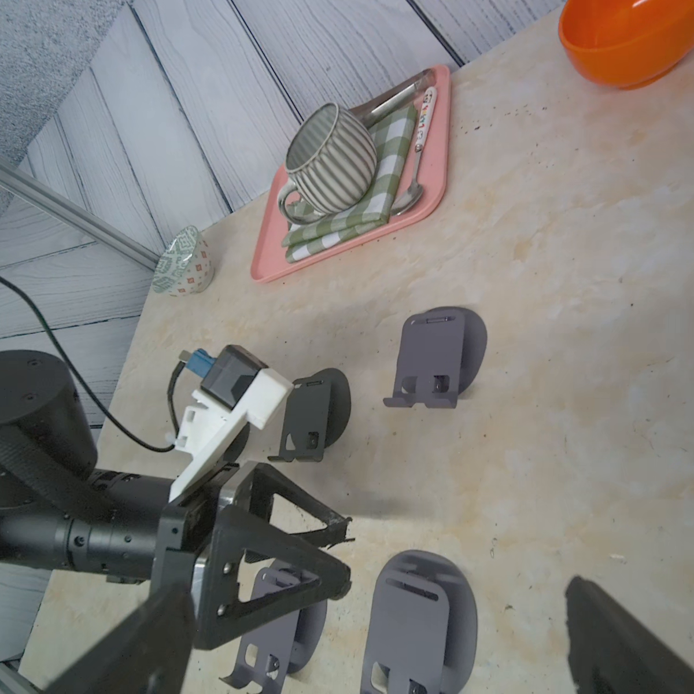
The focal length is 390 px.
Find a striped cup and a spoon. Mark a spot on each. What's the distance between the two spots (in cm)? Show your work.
Striped cup: pixel (332, 152), depth ≈ 40.7 cm
Spoon: pixel (405, 200), depth ≈ 41.3 cm
Gap across the image ≈ 8.9 cm
Depth gap = 41.3 - 40.7 = 0.6 cm
Distance = sqrt(gap across the image^2 + depth gap^2) = sqrt(8.9^2 + 0.6^2) = 8.9 cm
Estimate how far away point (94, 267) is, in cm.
76.6
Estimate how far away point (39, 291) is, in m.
0.69
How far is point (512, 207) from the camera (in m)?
0.34
